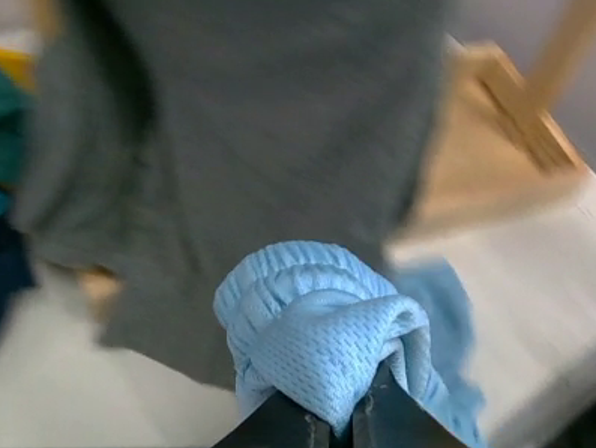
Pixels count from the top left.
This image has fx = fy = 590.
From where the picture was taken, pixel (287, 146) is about 37 centimeters away.
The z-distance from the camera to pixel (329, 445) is 8 centimeters.
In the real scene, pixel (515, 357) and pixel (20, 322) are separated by 48 centimeters, point to point.
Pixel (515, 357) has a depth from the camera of 58 centimeters.
